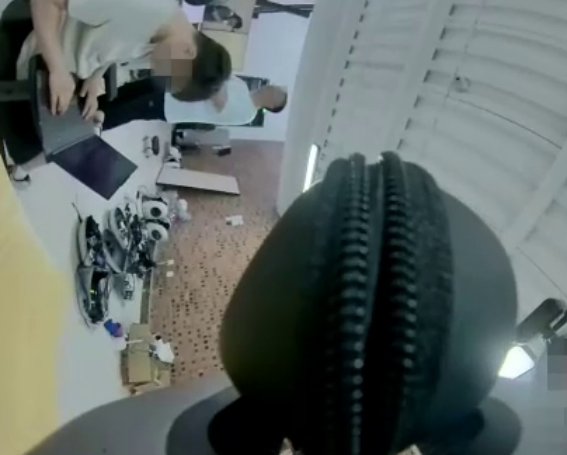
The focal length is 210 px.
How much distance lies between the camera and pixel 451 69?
1306mm

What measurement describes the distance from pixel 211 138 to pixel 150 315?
240.50 inches

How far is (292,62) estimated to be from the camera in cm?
605.1

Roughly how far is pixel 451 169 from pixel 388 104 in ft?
3.777

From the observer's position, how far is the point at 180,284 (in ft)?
9.940

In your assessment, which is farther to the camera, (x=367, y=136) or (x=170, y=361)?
(x=367, y=136)

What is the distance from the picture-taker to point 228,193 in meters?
5.011

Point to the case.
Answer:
(367, 313)

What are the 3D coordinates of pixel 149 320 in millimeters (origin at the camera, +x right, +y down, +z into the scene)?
(-1786, 1122, 2515)

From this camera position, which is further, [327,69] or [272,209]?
[272,209]

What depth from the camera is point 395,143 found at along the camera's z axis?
2.018m

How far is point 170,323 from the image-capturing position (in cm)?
253.4

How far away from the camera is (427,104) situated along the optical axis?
5.274ft

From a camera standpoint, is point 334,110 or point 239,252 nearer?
point 334,110

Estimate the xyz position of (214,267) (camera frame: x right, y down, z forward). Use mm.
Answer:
(-1097, 602, 3348)

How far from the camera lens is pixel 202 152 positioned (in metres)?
6.553

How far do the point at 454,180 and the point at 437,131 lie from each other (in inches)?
19.98

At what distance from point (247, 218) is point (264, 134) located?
509.2cm
